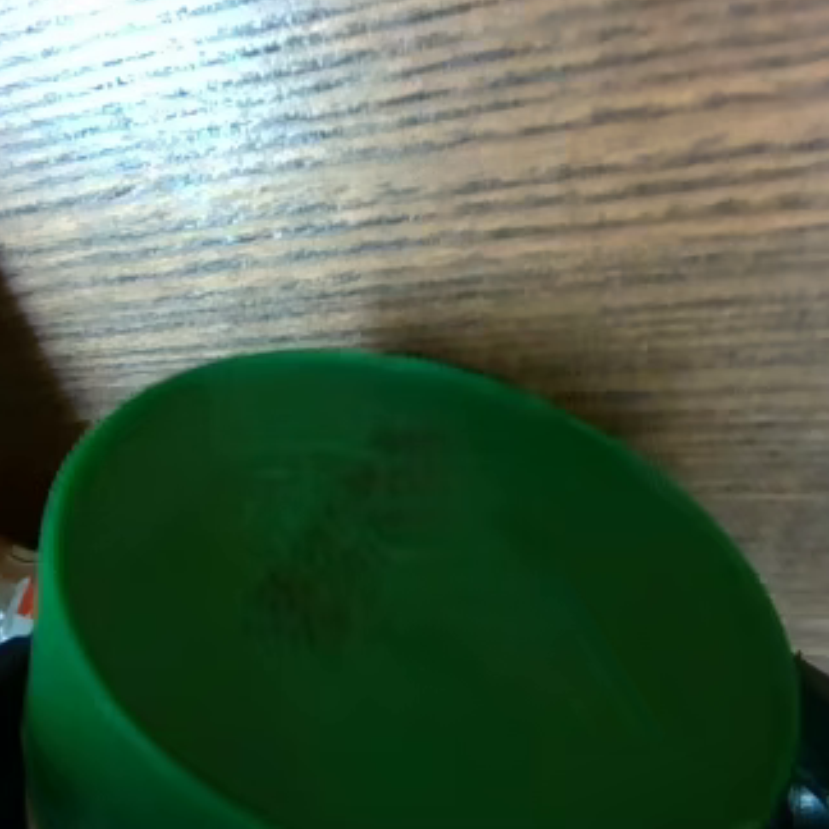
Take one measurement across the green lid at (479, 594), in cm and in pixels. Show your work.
Actual span ≈ 6.5 cm
Edge pixels: (42, 594), (766, 594)
Span in pixels = 766 - 42 = 724 px
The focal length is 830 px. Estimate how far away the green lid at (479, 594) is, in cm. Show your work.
Distance from the camera = focal length * actual span / span in pixels = 830 * 6.5 / 724 = 7.5 cm
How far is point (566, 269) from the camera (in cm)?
9.6
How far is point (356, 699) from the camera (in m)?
0.062
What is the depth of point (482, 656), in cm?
6.8
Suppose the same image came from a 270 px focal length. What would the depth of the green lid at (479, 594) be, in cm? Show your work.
Distance from the camera = focal length * actual span / span in pixels = 270 * 6.5 / 724 = 2.4 cm
